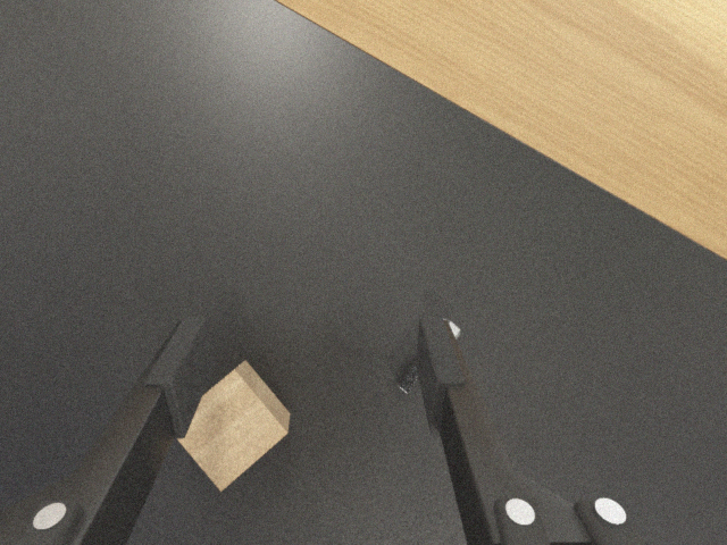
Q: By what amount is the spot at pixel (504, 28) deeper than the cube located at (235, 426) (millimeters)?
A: Behind the cube located at (235, 426), at a greater camera distance, sits the spot at pixel (504, 28), by 745 millimetres.
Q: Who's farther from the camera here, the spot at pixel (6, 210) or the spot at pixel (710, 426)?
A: From the camera's viewpoint, the farther of the spot at pixel (6, 210) and the spot at pixel (710, 426) is the spot at pixel (710, 426).
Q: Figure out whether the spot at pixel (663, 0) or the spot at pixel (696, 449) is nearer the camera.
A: In this photo, of the spot at pixel (696, 449) and the spot at pixel (663, 0), the one closer to the camera is the spot at pixel (696, 449).
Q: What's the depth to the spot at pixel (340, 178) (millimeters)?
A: From where the picture was taken, the spot at pixel (340, 178) is about 192 millimetres away.
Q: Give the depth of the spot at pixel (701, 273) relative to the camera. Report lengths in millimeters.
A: The range from the camera to the spot at pixel (701, 273) is 214 millimetres.
